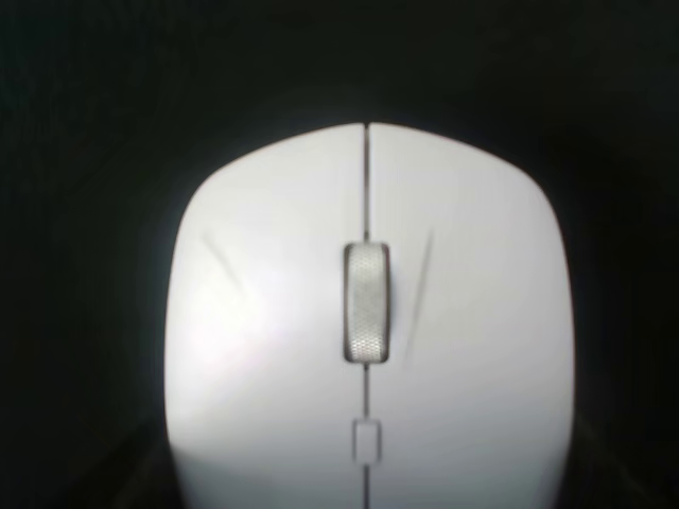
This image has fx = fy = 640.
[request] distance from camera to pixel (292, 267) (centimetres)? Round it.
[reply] 9 centimetres
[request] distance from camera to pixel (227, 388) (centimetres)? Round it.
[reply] 9 centimetres
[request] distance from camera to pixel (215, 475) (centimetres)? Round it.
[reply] 9 centimetres
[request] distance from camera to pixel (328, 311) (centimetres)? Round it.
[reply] 9 centimetres
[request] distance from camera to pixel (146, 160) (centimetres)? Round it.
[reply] 11 centimetres
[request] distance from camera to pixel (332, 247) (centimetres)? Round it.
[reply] 9 centimetres
